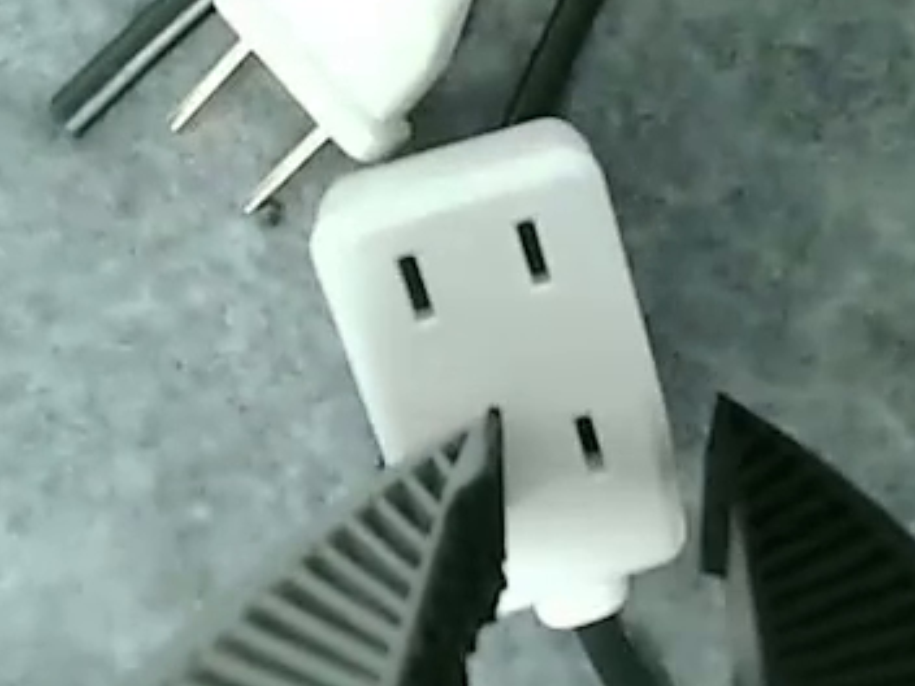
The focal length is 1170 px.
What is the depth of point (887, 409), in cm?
14.0
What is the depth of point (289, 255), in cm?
13.5
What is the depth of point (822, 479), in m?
0.110
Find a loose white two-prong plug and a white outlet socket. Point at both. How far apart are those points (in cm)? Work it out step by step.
Loose white two-prong plug: pixel (357, 48), depth ≈ 11.9 cm
White outlet socket: pixel (487, 315), depth ≈ 11.5 cm
Offset in the image plane ≈ 3.0 cm
Depth offset = 11.9 - 11.5 = 0.4 cm
Total distance = √(offset in the image plane² + depth offset²) = √(3.0² + 0.4²) = 3.0 cm
